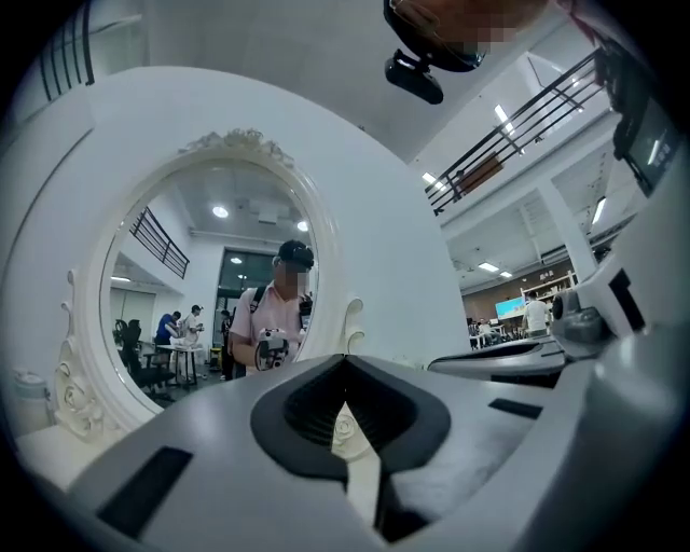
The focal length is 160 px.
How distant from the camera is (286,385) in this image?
0.07 meters

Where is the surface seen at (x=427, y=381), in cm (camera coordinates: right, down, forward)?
(4.2, 5.3, 6.7)

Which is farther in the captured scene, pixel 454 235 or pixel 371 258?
pixel 454 235

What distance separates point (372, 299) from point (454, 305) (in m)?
0.44

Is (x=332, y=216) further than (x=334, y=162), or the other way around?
(x=334, y=162)

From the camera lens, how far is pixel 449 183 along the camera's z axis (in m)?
2.63

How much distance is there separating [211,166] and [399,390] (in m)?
0.53

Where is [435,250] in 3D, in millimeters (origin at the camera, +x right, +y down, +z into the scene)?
(394, -103, 636)

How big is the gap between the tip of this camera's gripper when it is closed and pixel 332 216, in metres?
0.32

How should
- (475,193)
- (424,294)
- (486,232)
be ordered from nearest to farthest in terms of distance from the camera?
(424,294)
(475,193)
(486,232)

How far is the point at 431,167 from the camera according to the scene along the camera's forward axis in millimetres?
3695

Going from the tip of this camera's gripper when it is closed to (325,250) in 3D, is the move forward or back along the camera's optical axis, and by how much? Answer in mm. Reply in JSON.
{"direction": "forward", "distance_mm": 215}

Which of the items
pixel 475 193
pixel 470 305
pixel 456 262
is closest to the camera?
pixel 475 193

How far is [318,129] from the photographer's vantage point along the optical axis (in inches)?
21.10

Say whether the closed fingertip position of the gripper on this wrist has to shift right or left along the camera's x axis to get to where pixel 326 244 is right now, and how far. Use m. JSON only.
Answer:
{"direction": "left", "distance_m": 0.042}

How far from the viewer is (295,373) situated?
8.0 centimetres

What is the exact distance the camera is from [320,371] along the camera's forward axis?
84mm

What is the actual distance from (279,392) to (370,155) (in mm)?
881

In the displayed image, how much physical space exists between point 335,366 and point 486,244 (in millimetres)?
4232

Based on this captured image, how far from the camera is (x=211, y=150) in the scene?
0.27m

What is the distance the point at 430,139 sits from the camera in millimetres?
2987

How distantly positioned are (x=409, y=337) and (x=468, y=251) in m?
3.98

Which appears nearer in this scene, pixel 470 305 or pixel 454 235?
pixel 454 235

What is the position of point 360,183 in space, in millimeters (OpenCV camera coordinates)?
(61, -311, 511)

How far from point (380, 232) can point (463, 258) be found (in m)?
4.12

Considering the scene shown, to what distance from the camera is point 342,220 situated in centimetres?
40.5

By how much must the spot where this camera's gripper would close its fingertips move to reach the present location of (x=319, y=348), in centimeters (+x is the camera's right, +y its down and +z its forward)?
(-4.5, 6.7, 13.8)
